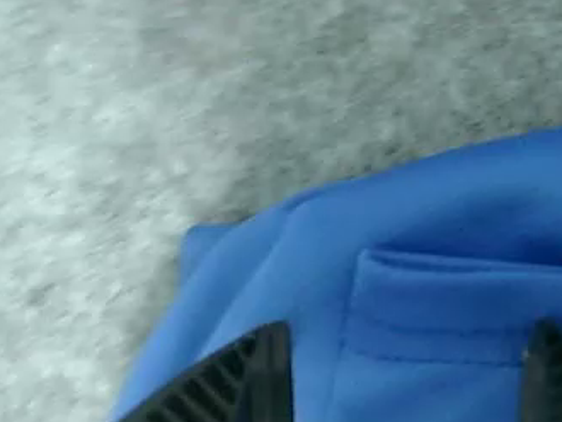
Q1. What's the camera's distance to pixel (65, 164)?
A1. Approximately 17.8cm.

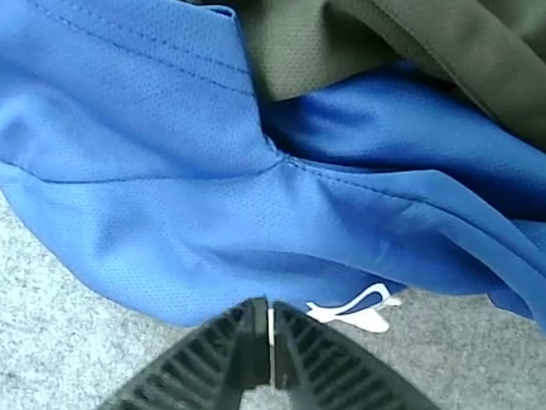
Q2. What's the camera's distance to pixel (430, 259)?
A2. Approximately 17.0cm.

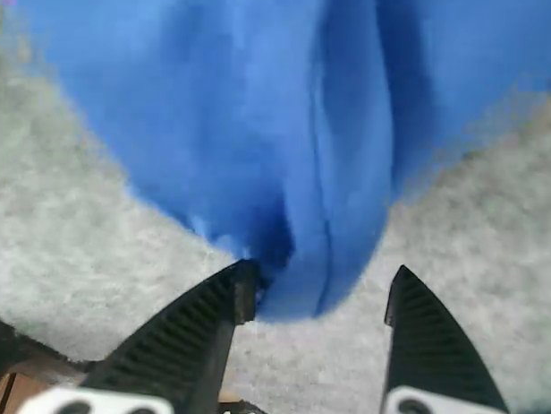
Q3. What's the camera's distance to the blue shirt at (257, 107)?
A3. Approximately 12.0cm.

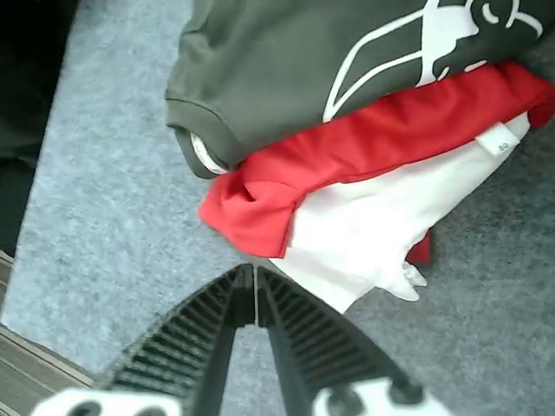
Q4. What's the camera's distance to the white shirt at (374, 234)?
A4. Approximately 23.3cm.

